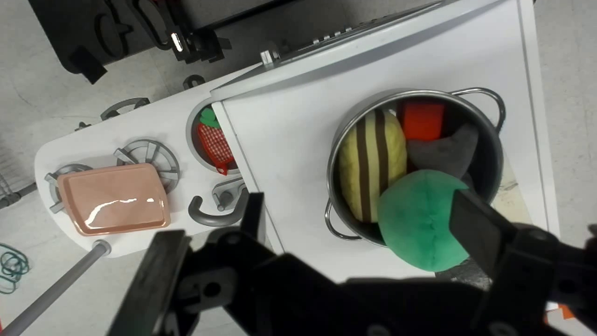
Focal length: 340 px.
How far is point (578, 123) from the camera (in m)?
1.065
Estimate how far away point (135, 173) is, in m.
0.703
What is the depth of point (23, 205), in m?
1.293
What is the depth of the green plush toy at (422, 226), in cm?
22.2
